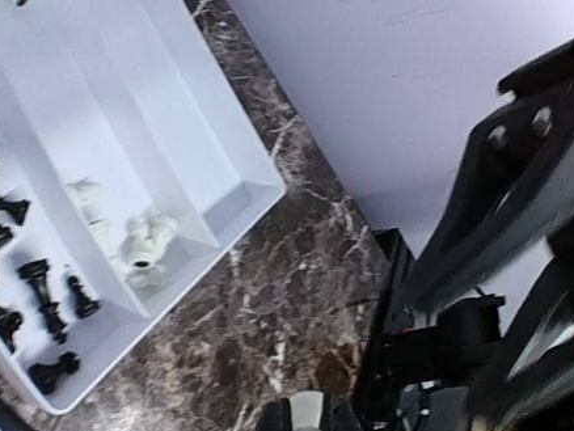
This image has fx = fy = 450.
Seen from the camera, pixel (439, 8) lies at a depth of 0.467 m.
Taking depth into account, pixel (439, 8) and pixel (295, 176) are 0.262 m apart.
The camera is separated from pixel (475, 214) by 0.120 m.
Of pixel (252, 184) and pixel (295, 176), the one with the larger depth is pixel (295, 176).
